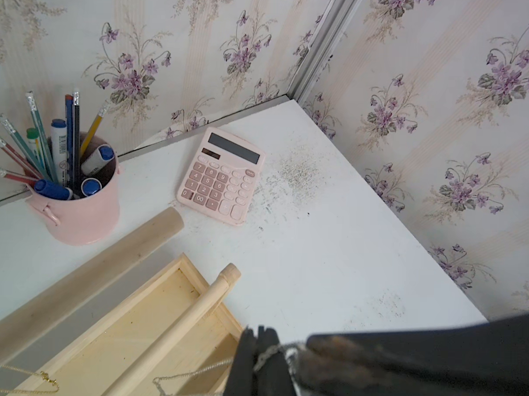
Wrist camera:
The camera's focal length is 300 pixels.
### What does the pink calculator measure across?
0.118 m

